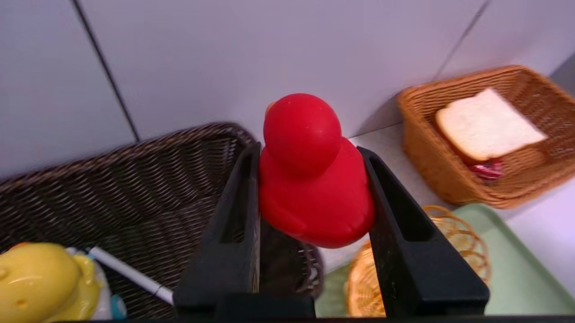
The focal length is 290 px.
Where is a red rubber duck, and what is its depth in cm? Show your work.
Position in the image: (316, 202)
Opposite edges: (316, 97), (316, 245)
Apparent size = 245 - 97 = 148 px
Actual size ≈ 5.4 cm
Depth = focal length · actual size / apparent size = 290 · 5.4 / 148 = 10.6 cm
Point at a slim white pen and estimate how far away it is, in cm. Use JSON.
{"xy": [106, 259], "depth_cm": 28.9}
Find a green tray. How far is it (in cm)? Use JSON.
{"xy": [528, 293], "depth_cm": 34.6}
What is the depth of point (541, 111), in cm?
47.8
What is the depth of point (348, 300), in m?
0.278
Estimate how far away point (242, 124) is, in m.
0.330
